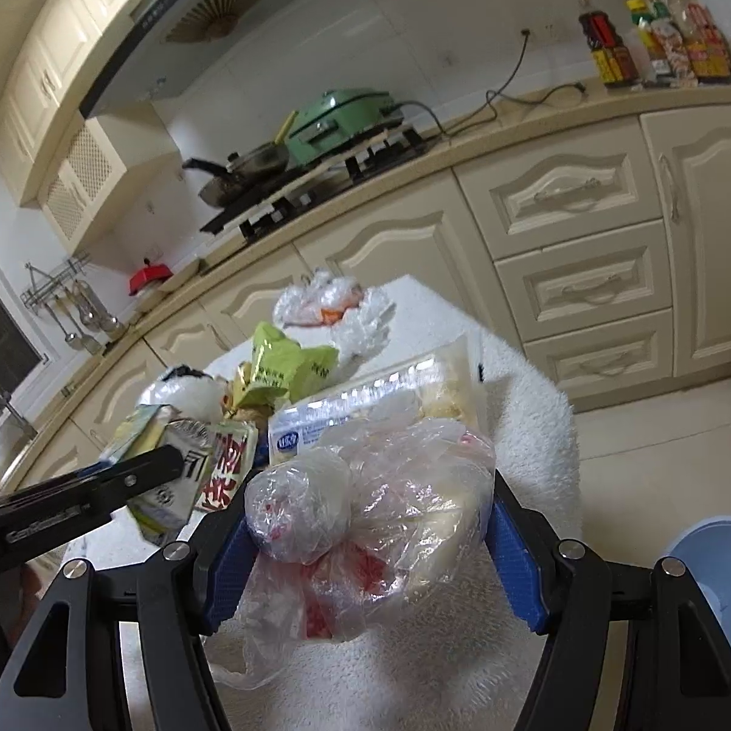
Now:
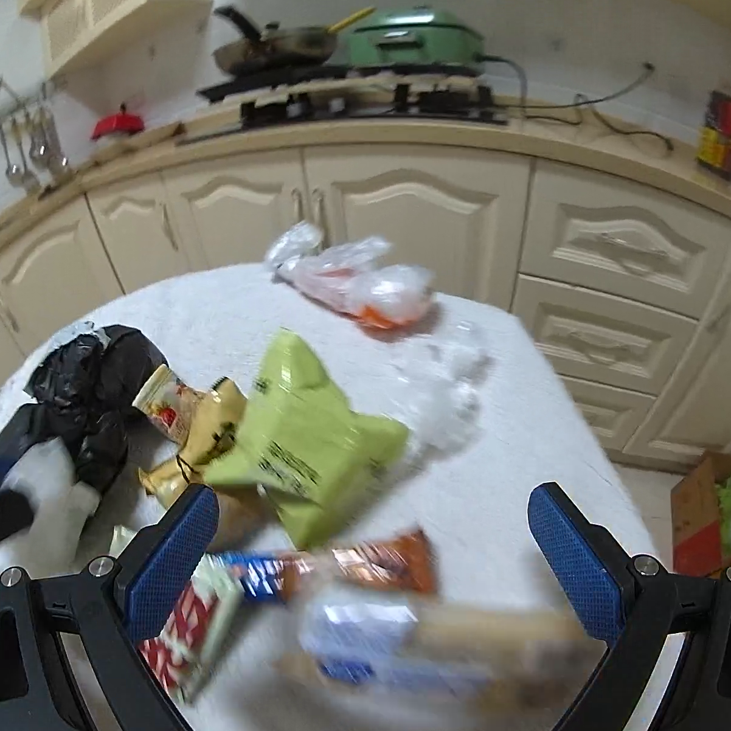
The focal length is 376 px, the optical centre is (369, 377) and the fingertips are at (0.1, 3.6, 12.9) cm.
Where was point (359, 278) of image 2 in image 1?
[316, 298]
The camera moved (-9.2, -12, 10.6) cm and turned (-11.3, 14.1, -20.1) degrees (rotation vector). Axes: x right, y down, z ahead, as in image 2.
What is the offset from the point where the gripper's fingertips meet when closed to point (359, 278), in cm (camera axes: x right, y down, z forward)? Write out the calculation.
Match in image 1: (316, 298)
Lens distortion: small
Corrected for the turn = (316, 298) rotated by (11.3, -14.1, 20.1) degrees = (260, 177)
Shift in y = 177 - 278 = -101 px
Pixels from centre = 177 - 377 = -200 px
Depth = (focal length * move down - pixels from centre * move ahead) / shift = (376 * (-12) - (-200) * 10.6) / (-101) = (-4512 - (-2120)) / (-101) = -2392 / (-101) = 23.7 cm
Right of the camera: about -0.7 cm
Down from the camera: about -6.4 cm
Offset = (right, down, depth) - fingertips = (-0.7, -6.4, 23.7) - (0.1, 3.6, 12.9) = (-0.8, -10.0, 10.8) cm
Is that point where the fingertips would close? no
